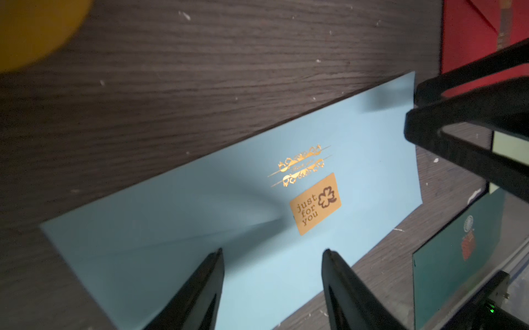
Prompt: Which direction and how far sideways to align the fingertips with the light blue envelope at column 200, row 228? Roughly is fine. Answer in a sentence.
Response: To be in line with the light blue envelope at column 200, row 228, the fingertips should slide 0.03 metres left.

